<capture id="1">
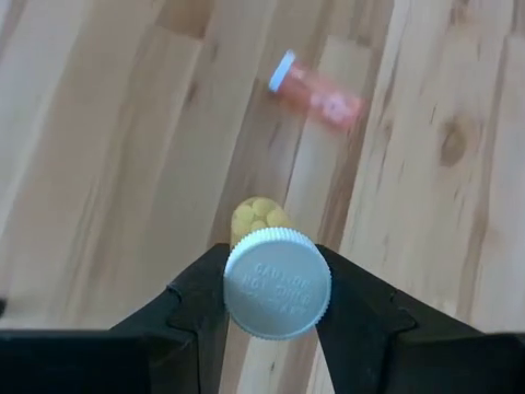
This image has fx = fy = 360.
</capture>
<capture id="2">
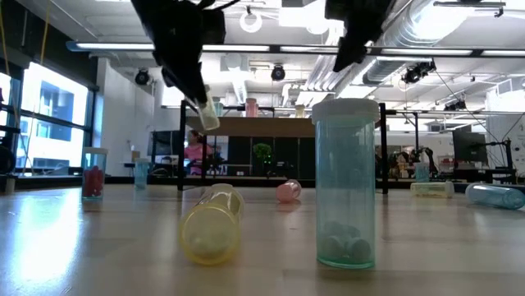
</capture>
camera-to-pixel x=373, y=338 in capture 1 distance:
2.6 inches
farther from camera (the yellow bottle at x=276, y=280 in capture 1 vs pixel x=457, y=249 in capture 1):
Pixel x=457, y=249 in capture 1
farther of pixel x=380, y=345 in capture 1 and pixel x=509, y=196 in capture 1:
Pixel x=509, y=196 in capture 1
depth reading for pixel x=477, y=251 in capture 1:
10.0 inches
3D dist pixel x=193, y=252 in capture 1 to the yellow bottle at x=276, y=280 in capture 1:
6.4 inches
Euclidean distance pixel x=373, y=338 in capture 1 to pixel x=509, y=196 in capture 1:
9.9 inches
